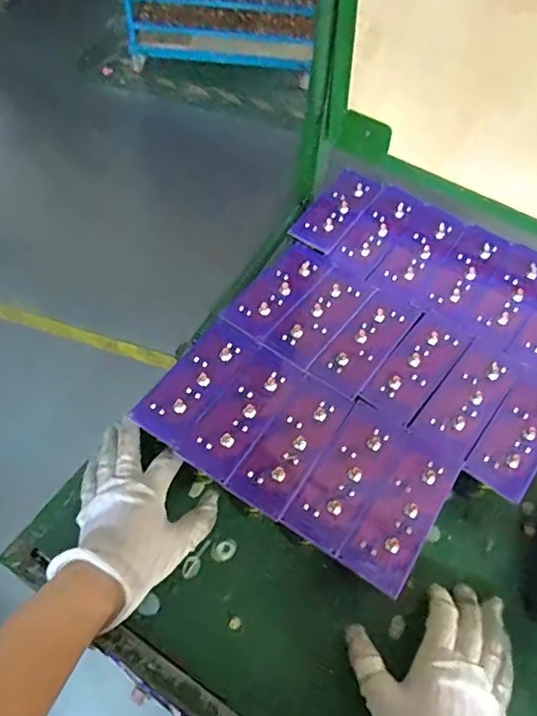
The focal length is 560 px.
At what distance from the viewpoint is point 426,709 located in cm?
38.7

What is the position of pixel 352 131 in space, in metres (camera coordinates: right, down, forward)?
(0.092, -0.248, 0.616)

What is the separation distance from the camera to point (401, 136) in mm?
581

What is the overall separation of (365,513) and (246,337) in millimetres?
204

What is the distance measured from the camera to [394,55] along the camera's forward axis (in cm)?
51.7

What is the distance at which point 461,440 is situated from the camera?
1.687 ft

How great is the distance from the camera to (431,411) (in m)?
0.529

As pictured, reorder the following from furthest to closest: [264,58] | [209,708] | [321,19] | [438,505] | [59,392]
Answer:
[264,58] → [59,392] → [321,19] → [438,505] → [209,708]

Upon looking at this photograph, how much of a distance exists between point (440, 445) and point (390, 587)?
137 millimetres

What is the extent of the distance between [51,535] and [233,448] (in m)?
0.174

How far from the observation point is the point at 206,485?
52.2 cm

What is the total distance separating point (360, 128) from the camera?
0.609m

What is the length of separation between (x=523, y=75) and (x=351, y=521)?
0.407 meters

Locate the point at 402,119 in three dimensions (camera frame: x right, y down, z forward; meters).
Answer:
(0.134, -0.239, 0.563)

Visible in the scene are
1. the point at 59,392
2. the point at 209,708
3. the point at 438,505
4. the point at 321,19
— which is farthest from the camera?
the point at 59,392

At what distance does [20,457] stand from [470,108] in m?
1.548

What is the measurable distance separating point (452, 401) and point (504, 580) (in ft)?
0.538

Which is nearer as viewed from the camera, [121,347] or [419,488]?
[419,488]

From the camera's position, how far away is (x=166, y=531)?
1.458 feet

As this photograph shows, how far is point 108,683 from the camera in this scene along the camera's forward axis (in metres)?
1.210

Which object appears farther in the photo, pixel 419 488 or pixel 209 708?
pixel 419 488

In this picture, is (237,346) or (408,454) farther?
(237,346)

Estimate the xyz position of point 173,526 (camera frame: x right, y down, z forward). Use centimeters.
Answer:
(-7.6, 13.5, 45.0)
